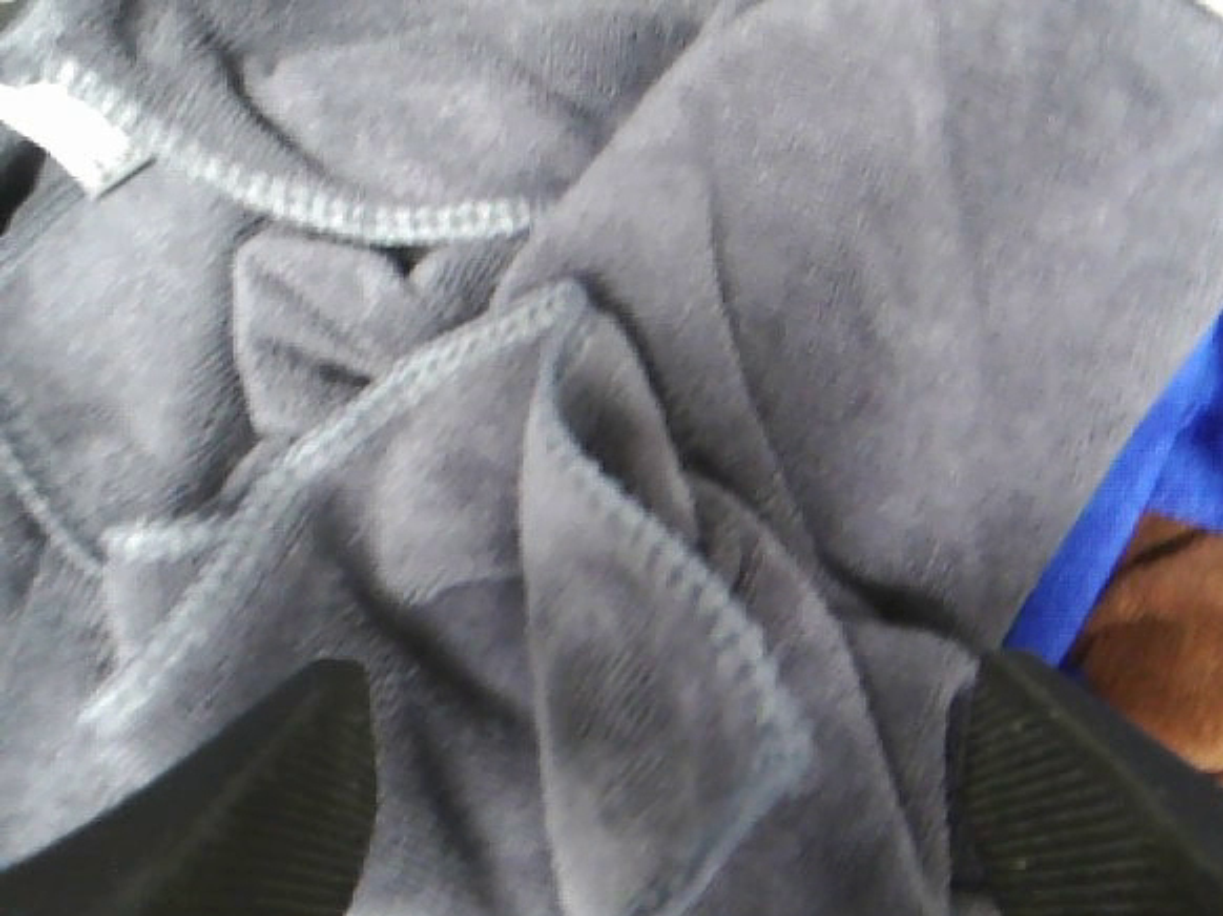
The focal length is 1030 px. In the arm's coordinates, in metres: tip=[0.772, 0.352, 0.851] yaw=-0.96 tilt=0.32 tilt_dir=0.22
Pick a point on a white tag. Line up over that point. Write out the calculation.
White tag: at (91, 148)
Spot straight below the gripper: (666, 727)
Offset right in the picture ≈ -0.085 m
Offset up in the picture ≈ 0.076 m
Picture right, in the arm's axes = (cos(yaw), sin(yaw)) = (cos(-0.96), sin(-0.96)) = (0.574, -0.819)
Picture up, in the arm's axes = (-sin(yaw), cos(yaw)) = (0.819, 0.574)
Move = offset right × picture right + offset up × picture up = -0.085 × (0.574, -0.819) + 0.076 × (0.819, 0.574) = (0.013, 0.113) m
New position = tip + move = (0.772, 0.352) + (0.013, 0.113) = (0.785, 0.465) m
Length of the move = √(0.013² + 0.113²) = 0.114 m
Lined up to begin with (within 0.02 m)? 0.114 ≥ 0.02, so no
